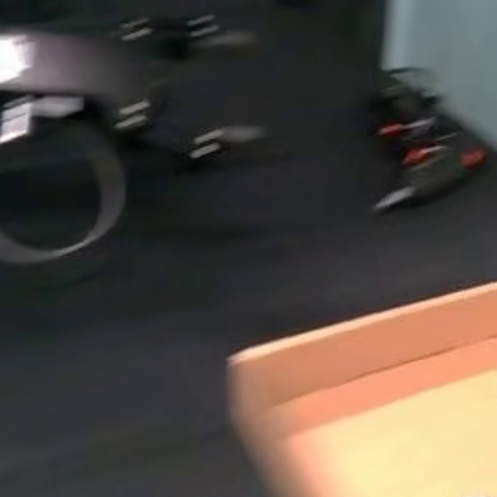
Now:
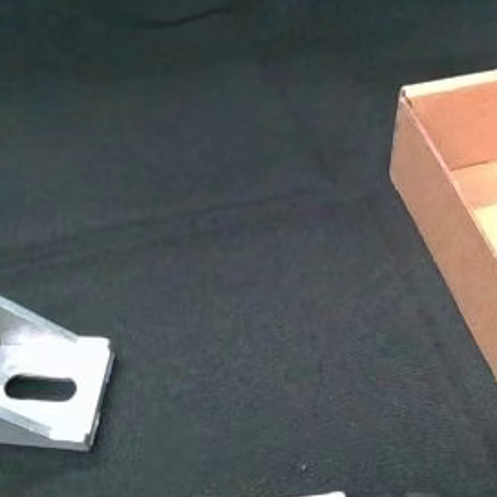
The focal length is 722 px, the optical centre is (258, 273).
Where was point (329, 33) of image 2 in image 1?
[184, 291]
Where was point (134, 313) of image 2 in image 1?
out of view
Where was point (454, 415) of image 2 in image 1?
out of view
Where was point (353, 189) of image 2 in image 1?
[210, 422]
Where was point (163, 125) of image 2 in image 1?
[57, 378]
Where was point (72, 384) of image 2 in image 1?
out of view
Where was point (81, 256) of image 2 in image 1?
out of view
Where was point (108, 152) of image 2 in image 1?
[13, 405]
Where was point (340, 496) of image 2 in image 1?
out of view
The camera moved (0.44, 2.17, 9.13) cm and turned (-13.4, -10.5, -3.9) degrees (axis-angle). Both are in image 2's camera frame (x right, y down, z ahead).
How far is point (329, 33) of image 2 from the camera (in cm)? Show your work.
Same point in image 1: (184, 291)
Lens distortion: small
Without the rotation = (184, 291) rotated by (13.4, 10.5, 3.9) degrees = (322, 119)
Shift in y = 119 - 33 = 86 px
Pixels from centre = 119 - 273 = -154 px
Depth = (focal length * move down - pixels from centre * move ahead) / shift = (722 * 2.17 - (-154) * 9.13) / 86 = (1566.74 - (-1406.02)) / 86 = 2972.76 / 86 = 34.6 cm
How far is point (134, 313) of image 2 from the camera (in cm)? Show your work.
Same point in image 1: out of view, so can't triangulate
Depth by eye: about 24.2 cm
